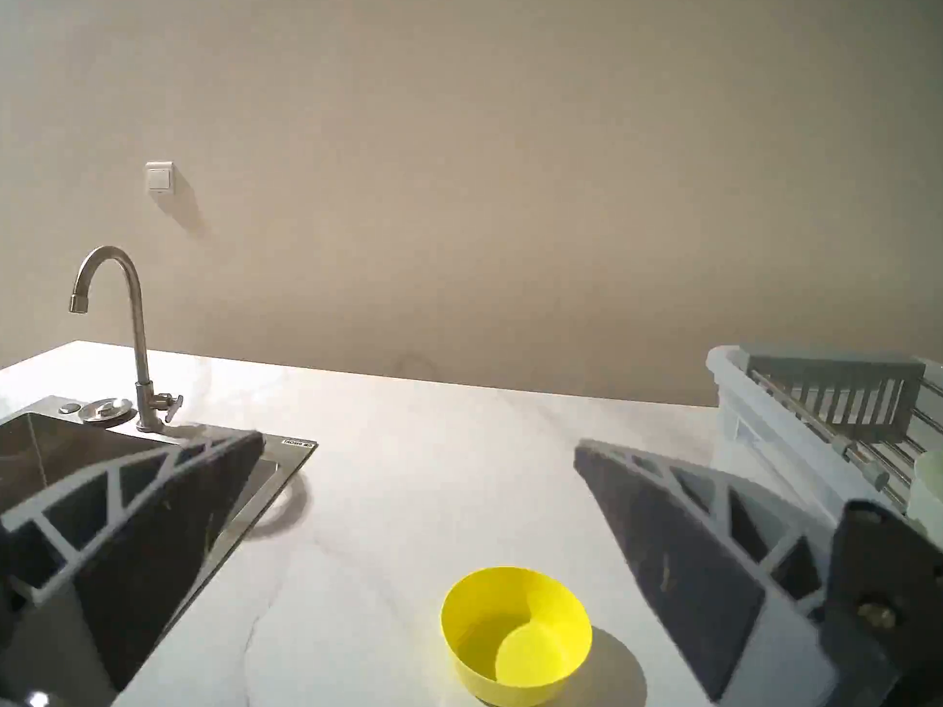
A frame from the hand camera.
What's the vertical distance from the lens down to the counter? The camera is at 370 mm.
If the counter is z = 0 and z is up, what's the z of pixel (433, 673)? Its height is 0 mm.
